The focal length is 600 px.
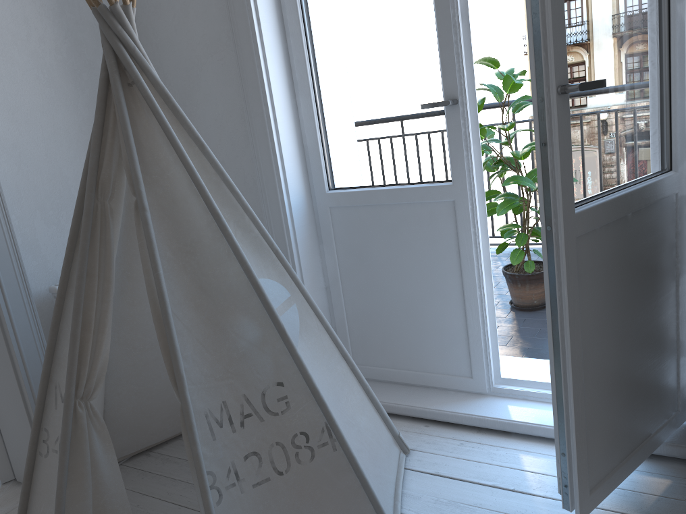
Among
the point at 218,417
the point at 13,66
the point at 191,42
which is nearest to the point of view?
the point at 218,417

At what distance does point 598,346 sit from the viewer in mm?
1428

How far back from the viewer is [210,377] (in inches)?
56.1

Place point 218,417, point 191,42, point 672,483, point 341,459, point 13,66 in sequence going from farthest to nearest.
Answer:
point 191,42 → point 13,66 → point 672,483 → point 341,459 → point 218,417

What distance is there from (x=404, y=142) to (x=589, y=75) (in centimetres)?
81

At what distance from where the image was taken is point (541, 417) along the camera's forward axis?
1.95m

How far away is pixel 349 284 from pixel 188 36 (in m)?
1.11

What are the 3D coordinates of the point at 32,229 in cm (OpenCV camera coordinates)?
(-104, -9, 200)

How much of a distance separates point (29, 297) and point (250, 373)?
93cm

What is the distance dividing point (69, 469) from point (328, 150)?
52.9 inches

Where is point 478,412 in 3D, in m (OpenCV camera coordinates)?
(0.46, 0.53, 2.03)

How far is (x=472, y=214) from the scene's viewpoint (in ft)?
6.52

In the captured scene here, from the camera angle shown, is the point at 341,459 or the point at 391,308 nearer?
the point at 341,459

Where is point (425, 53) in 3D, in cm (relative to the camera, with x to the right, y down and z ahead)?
(26, -65, 192)

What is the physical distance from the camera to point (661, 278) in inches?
63.2

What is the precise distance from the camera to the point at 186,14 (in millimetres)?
2200

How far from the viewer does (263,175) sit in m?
2.18

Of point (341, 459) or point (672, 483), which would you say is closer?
point (341, 459)

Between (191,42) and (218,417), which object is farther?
(191,42)

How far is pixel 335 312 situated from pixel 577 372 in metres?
1.16

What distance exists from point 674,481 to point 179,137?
5.34ft

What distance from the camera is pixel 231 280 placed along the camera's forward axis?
1.50 m

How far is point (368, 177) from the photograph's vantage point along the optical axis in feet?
7.08
